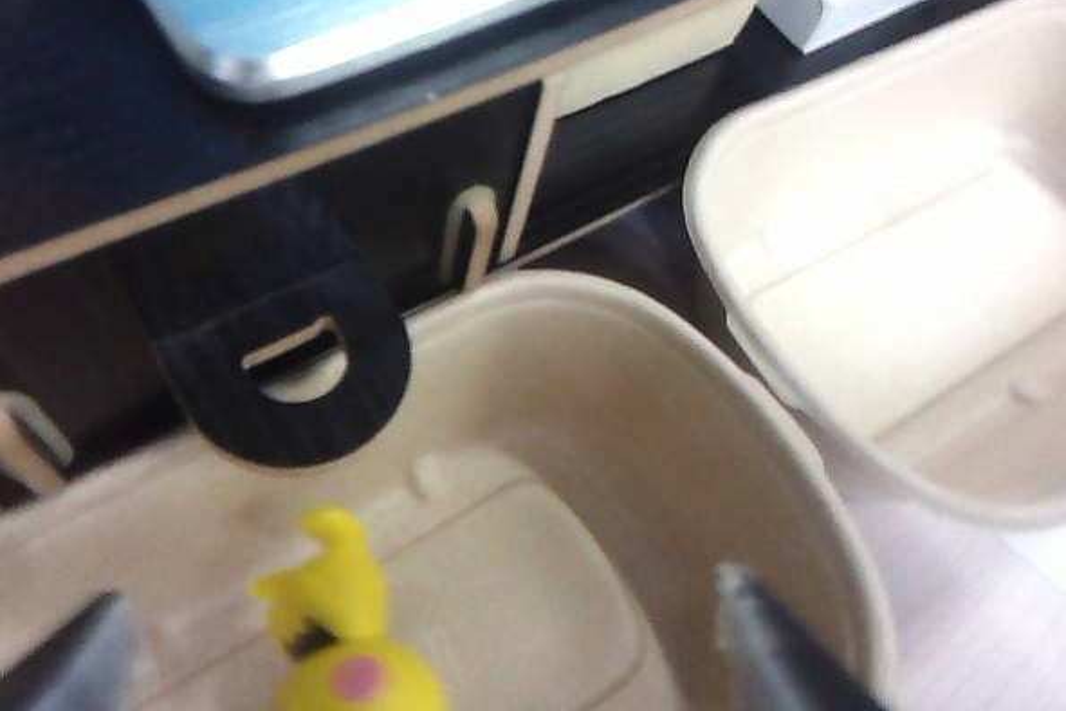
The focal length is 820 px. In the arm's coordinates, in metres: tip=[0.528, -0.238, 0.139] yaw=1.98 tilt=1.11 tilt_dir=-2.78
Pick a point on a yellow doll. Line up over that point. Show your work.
Yellow doll: pixel (343, 639)
Where the gripper would land: (412, 687)
Gap right in the image ≈ -0.014 m
Gap up in the image ≈ 0.008 m
Image right, in the arm's axes = (cos(yaw), sin(yaw)) = (cos(1.98), sin(1.98)) = (-0.398, 0.917)
Image up, in the arm's axes = (-sin(yaw), cos(yaw)) = (-0.917, -0.398)
Move = gap right * image right + gap up * image up = -0.014 * (-0.398, 0.917) + 0.008 * (-0.917, -0.398) = (-0.002, -0.016) m
New position = tip + move = (0.528, -0.238) + (-0.002, -0.016) = (0.526, -0.254) m
Length of the move = sqrt((-0.002)^2 + (-0.016)^2) = 0.016 m
Already lined up (within 0.02 m)? 0.016 < 0.02, so yes
